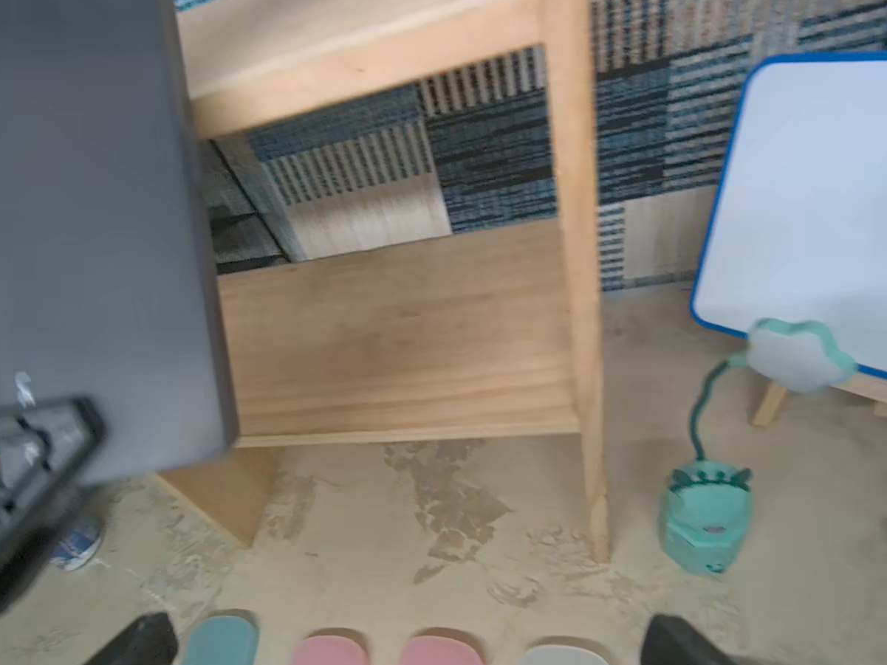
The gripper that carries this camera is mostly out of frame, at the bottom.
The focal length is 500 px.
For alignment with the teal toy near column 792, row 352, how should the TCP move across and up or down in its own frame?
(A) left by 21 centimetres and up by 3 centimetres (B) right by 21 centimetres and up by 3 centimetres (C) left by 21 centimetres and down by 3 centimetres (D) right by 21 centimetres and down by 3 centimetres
(D)
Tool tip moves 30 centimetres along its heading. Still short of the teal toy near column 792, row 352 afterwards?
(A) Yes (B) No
(B)
